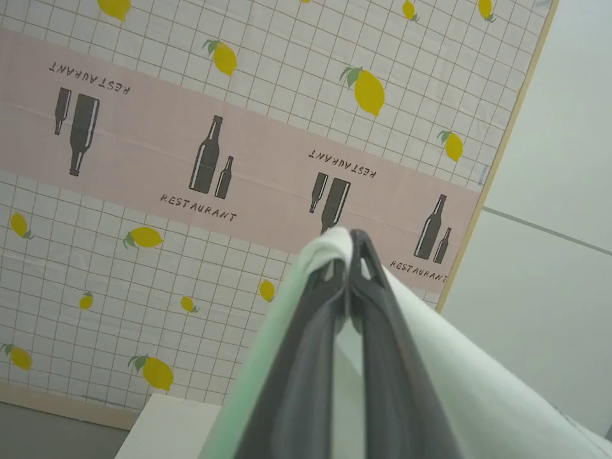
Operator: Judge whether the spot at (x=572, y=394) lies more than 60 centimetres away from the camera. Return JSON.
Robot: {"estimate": true}
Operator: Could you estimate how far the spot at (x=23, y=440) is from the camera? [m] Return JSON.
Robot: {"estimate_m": 0.797}
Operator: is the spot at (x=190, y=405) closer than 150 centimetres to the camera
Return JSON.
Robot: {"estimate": true}
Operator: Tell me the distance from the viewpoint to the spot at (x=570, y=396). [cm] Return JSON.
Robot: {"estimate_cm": 122.2}
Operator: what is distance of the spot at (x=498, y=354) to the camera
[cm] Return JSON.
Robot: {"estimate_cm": 114.1}
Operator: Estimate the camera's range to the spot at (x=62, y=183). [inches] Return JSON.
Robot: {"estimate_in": 29.7}
